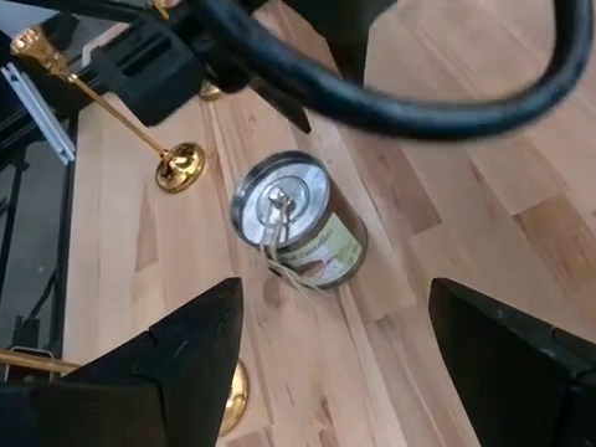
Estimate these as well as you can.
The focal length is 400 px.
Q1. Between the spot at pixel (191, 107) and the spot at pixel (428, 378), which is at greater depth?
A1. spot at pixel (191, 107)

Q2. Is the spot at pixel (19, 360) in front of the spot at pixel (594, 312), as seen from the camera? Write 1 for yes and 0 for no.
A2. 1

Q3. Now find how far the spot at pixel (473, 68) is from the spot at pixel (19, 360). [inches] Digits only.
A3. 15.6

